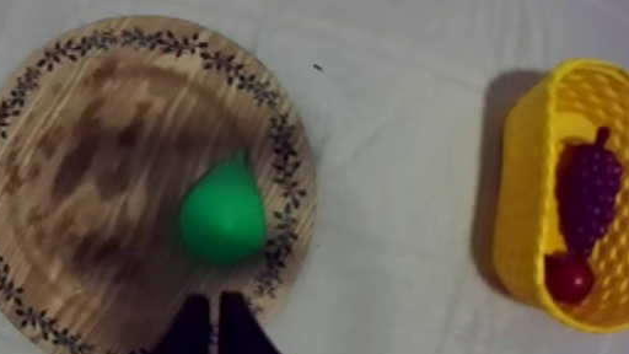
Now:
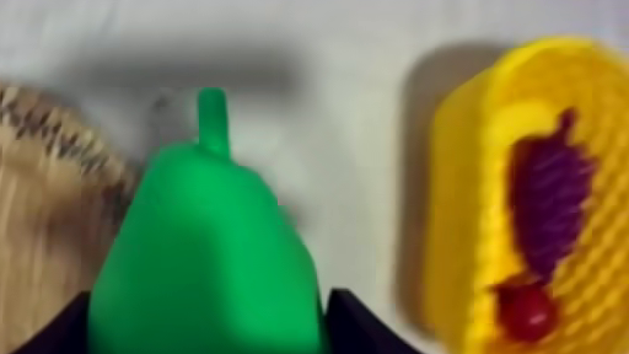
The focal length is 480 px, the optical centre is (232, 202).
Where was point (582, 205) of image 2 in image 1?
[615, 198]
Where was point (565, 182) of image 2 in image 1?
[603, 175]
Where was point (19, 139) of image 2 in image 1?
[205, 69]
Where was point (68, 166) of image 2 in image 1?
[244, 96]
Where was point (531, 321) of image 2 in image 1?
[575, 281]
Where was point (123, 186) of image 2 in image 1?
[286, 118]
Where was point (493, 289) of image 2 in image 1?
[544, 255]
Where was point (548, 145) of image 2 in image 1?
[590, 148]
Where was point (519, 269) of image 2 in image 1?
[561, 247]
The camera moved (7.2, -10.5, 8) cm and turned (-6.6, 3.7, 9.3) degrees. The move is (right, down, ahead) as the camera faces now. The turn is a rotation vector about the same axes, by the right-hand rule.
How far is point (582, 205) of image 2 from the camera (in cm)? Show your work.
Same point in image 1: (615, 198)
Lens distortion: too large to triangulate
Estimated depth ≈ 28.5 cm
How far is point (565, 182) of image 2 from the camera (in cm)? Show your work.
Same point in image 1: (603, 175)
Lens distortion: too large to triangulate
Estimated depth ≈ 27.7 cm
